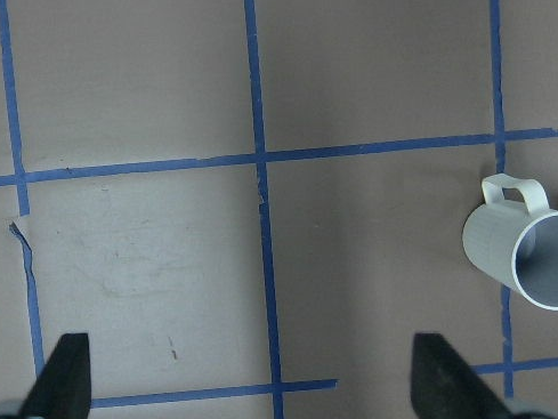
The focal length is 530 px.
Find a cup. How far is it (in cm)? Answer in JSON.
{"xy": [516, 240], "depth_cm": 44.7}
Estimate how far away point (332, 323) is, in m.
0.54
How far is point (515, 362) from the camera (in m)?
0.55
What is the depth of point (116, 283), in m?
0.54
